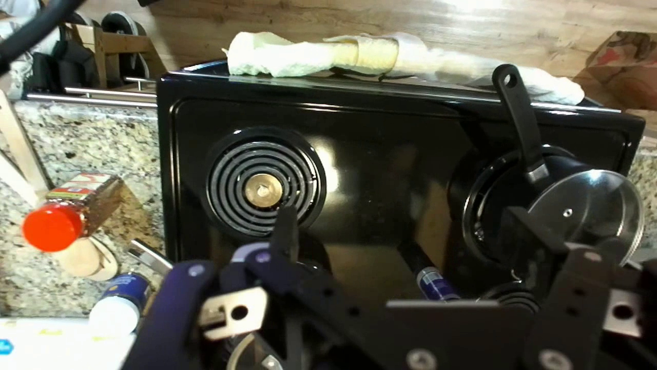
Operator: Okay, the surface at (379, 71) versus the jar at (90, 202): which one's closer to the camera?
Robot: The jar at (90, 202).
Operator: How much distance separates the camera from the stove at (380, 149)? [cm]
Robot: Approximately 57.6 cm.
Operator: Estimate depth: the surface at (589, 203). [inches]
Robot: Approximately 21.1 in.
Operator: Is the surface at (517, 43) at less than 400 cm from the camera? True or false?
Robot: True.
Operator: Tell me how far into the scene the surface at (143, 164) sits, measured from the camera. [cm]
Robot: Approximately 57.4 cm.
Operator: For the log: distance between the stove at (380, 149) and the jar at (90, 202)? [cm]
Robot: Approximately 40.3 cm.
